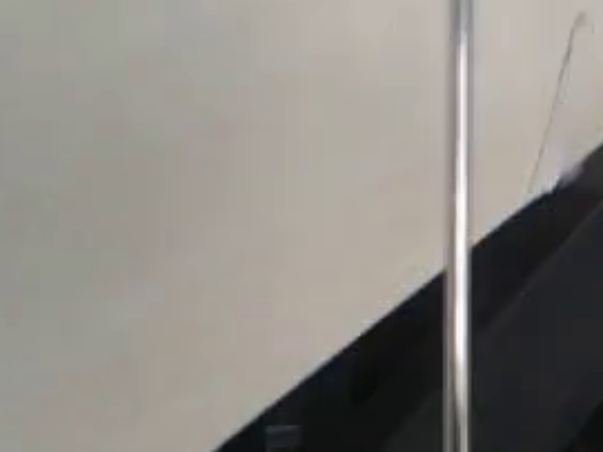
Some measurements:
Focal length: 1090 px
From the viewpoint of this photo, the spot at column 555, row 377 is 400 millimetres away.
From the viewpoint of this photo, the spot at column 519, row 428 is 390 millimetres away.
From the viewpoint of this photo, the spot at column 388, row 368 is 331 millimetres away.
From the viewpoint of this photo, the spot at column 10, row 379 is 206 millimetres away.
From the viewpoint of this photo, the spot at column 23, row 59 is 195 millimetres away.
